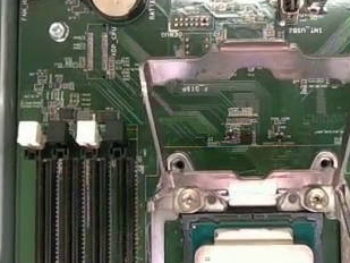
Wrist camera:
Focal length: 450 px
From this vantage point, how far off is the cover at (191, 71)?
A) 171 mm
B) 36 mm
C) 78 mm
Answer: A
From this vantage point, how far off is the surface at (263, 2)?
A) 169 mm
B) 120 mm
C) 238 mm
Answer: A
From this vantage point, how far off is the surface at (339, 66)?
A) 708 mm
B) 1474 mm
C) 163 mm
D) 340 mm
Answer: C
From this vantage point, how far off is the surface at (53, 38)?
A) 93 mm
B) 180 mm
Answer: B
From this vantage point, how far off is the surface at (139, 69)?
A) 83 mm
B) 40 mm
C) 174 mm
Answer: C
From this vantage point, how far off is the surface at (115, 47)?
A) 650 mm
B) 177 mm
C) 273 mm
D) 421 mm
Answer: B
